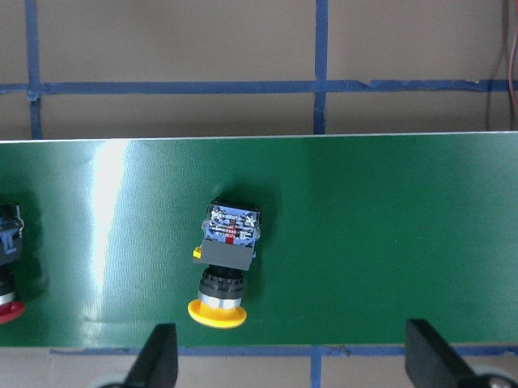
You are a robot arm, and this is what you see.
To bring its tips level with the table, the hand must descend 10.4 centimetres.
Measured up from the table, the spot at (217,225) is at 1.8 centimetres.
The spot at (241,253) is 2.0 centimetres above the table.
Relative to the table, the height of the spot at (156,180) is 0.0 centimetres.
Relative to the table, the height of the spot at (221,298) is 2.3 centimetres.
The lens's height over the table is 25.6 centimetres.
